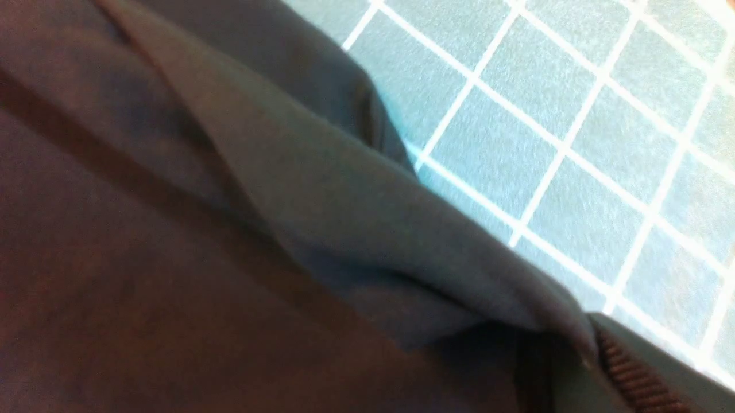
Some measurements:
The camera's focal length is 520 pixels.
Measured from the camera, the spot at (x=412, y=67) is 0.205 meters away.
How much farther the spot at (x=708, y=136) is than the spot at (x=203, y=108) from the camera: 0.067 meters.
The camera is separated from the spot at (x=560, y=220) by 0.211 meters.
In terms of distance to the camera, between the spot at (x=672, y=51) and the spot at (x=440, y=162) the larger belongs to the spot at (x=672, y=51).
The depth at the spot at (x=708, y=269) is 0.228 meters.
The segment joining the spot at (x=203, y=108) and the spot at (x=440, y=162) has a length of 0.088 meters.
